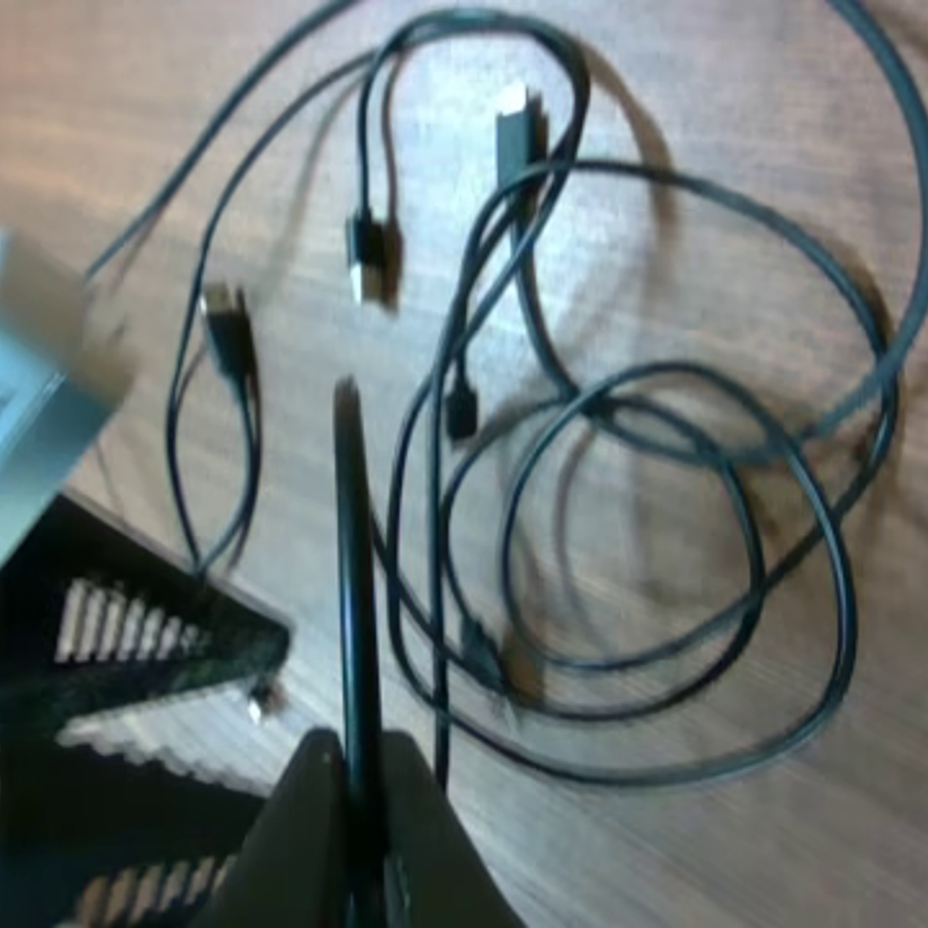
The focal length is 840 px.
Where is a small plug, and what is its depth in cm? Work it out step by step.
Pixel: (367, 233)
Edge pixels: (367, 215), (367, 300)
Size in pixels = 300 - 215 = 85 px
True size ≈ 2.9 cm
Distance = focal length · true size / size in pixels = 840 · 2.9 / 85 = 28.7 cm
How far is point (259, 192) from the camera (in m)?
0.33
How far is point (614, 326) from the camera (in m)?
0.24
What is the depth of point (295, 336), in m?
0.32
